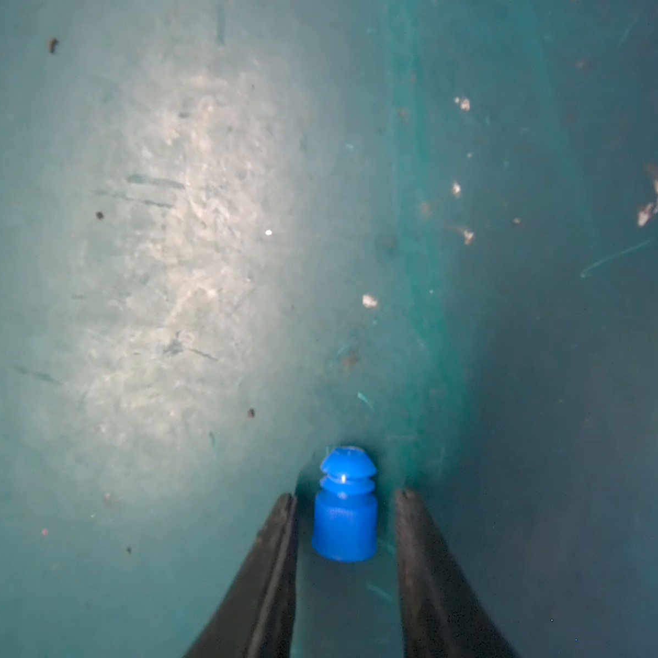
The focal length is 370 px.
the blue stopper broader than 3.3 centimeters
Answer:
No.
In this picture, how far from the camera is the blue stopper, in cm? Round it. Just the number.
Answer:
9
